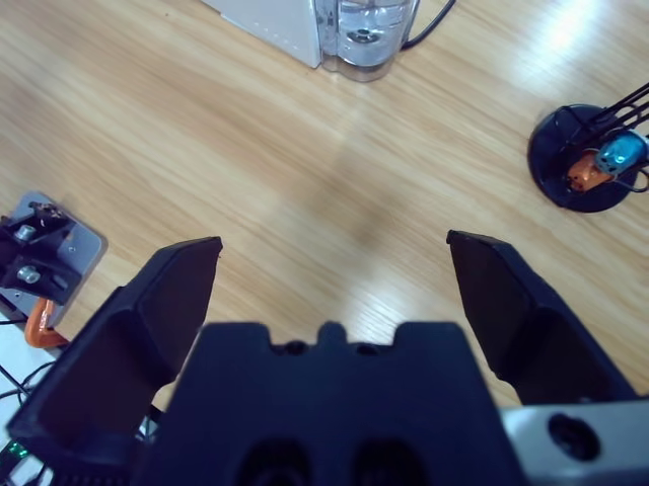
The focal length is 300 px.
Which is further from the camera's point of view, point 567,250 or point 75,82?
point 75,82

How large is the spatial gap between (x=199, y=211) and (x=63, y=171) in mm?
161

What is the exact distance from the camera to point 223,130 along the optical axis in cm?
31.9

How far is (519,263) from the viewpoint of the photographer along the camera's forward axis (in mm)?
88

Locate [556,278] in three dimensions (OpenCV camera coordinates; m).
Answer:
(0.223, 0.023, 0.299)

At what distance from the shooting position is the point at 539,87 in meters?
0.31

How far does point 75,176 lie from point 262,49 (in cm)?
24.5

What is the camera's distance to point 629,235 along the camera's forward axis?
0.980ft

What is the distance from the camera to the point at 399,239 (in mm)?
306

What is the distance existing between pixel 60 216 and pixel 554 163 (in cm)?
49.8

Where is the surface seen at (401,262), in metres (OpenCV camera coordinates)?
(0.069, 0.007, 0.305)

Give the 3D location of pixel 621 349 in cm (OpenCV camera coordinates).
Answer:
(28.8, 9.4, 29.3)

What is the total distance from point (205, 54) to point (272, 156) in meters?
0.14

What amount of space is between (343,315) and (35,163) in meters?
0.38

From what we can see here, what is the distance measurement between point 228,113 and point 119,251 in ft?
0.61

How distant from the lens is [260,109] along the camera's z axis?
0.32 metres

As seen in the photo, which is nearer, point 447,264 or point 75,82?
point 447,264

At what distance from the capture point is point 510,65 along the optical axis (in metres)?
0.31

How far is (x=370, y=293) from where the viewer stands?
0.30 meters

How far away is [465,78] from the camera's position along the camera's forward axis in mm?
314
